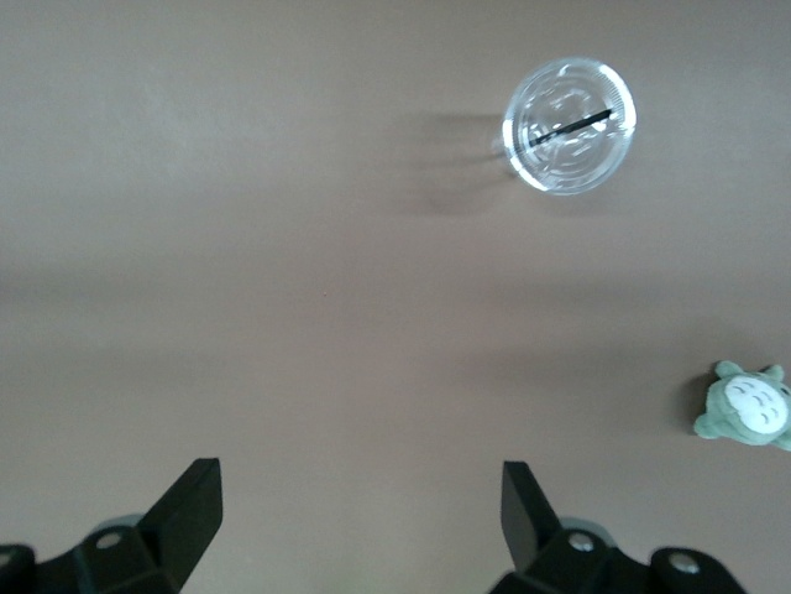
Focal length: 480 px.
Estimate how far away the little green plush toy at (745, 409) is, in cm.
50.7
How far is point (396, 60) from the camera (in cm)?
47.6
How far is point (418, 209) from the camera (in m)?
0.510
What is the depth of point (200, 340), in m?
0.544
